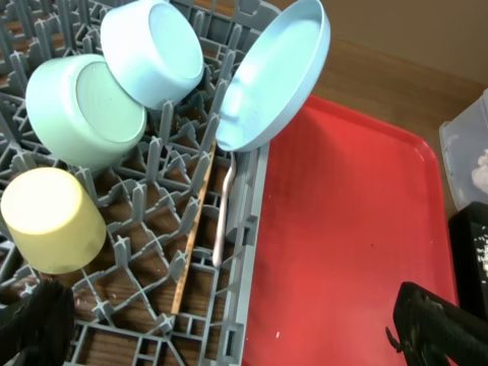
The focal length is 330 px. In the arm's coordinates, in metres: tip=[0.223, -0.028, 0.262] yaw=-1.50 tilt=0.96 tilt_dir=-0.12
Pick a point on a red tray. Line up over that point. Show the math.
Red tray: at (354, 234)
Spot straight below the gripper: (163, 337)
Gap right in the image ≈ 0.242 m
Gap up in the image ≈ 0.131 m
Image right, in the arm's axes = (cos(yaw), sin(yaw)) = (cos(-1.50), sin(-1.50)) = (0.071, -0.997)
Image up, in the arm's axes = (-sin(yaw), cos(yaw)) = (0.997, 0.071)
Move = gap right × image right + gap up × image up = 0.242 × (0.071, -0.997) + 0.131 × (0.997, 0.071) = (0.148, -0.232) m
New position = tip + move = (0.223, -0.028) + (0.148, -0.232) = (0.371, -0.260) m
Distance to move = √(0.148² + (-0.232)²) = 0.275 m
Lined up before the move (within 0.02 m)? 0.275 ≥ 0.02, so no
